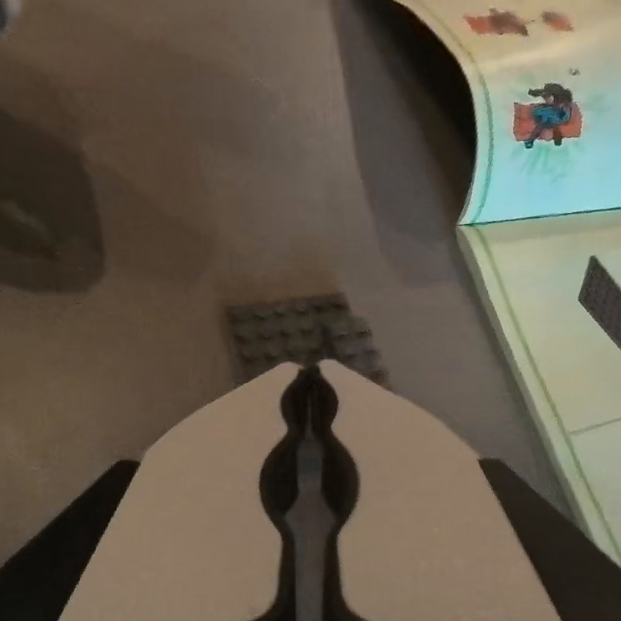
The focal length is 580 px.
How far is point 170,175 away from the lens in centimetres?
24.3

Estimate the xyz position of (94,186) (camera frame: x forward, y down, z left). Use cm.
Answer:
(23.1, -4.4, 8.2)

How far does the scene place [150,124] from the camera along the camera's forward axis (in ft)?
0.83

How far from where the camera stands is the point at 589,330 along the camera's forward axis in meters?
0.26

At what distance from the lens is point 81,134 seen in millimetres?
243

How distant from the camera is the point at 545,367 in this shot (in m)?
0.24

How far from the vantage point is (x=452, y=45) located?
0.26m

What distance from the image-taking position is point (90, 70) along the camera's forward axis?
26.0 centimetres

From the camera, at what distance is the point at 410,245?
0.847 feet

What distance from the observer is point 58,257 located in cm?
21.2
